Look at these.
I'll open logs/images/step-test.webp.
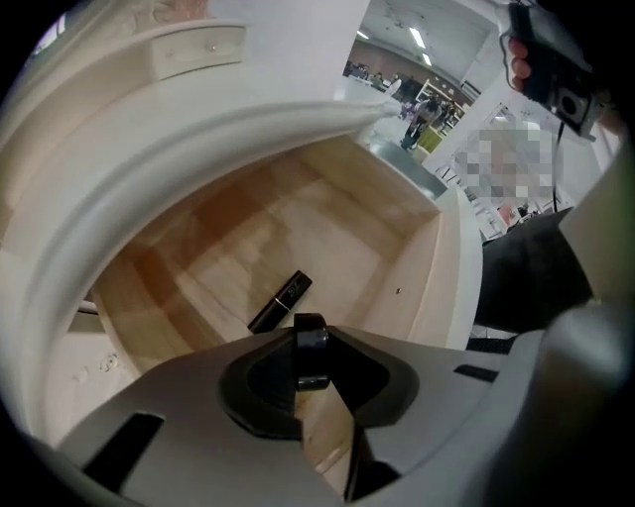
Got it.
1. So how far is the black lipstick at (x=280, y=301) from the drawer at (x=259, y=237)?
7.7 centimeters
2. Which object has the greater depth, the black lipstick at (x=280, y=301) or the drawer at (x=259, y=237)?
the drawer
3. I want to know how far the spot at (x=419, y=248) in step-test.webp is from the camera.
16.4 centimeters
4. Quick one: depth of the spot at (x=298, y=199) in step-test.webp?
19.9 centimeters
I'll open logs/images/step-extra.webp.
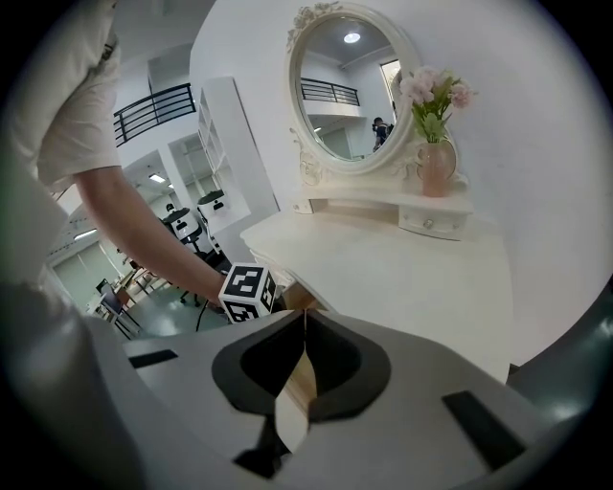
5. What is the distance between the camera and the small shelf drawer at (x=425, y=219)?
29.7 centimeters
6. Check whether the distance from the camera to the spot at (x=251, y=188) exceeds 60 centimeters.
yep
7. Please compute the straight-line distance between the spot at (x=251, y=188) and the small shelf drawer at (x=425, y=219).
111.4 centimeters
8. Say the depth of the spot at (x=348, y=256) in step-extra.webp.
35.4 centimeters
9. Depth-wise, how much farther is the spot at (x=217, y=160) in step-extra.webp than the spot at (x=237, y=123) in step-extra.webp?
37.0 centimeters
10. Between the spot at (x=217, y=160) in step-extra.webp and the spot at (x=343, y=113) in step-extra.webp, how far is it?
133.2 centimeters
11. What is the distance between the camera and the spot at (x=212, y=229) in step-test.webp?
15.6 centimeters
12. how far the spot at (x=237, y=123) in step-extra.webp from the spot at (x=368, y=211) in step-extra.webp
111.5 centimeters
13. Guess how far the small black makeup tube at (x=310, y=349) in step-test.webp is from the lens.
8.9 centimeters
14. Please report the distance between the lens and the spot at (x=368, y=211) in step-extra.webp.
53.4 centimeters
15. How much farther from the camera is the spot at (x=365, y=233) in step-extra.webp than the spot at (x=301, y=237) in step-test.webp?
23.7 centimeters
